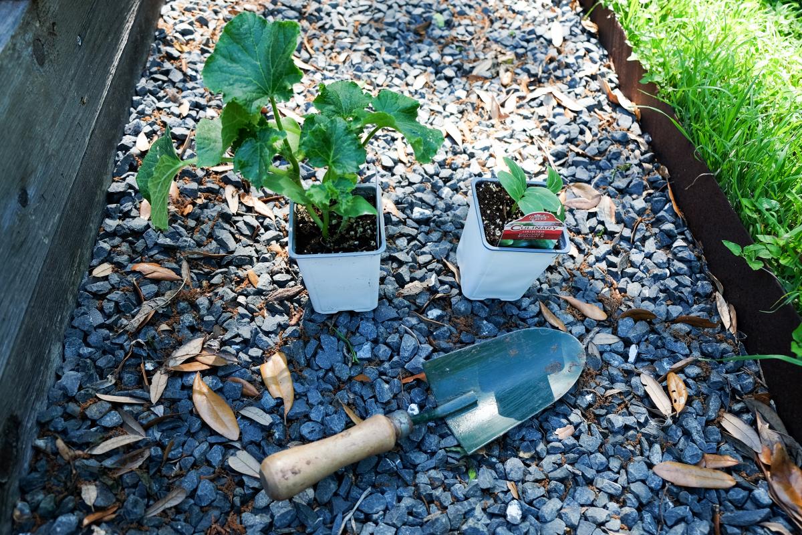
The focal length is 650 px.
Say how far the trowel wooden handle near 331,454 is from the potted seedling near 285,145.
Close to 0.253 m.
How long would a straight line from the garden trowel near 460,396 to the red plant tag near 533,227 be?
0.165 m or so.
Find the distance between the red plant tag near 533,227 and the camera.
It's about 0.583 m away.
What's the camera's distance to the potted seedling near 285,145?
Close to 0.542 m.
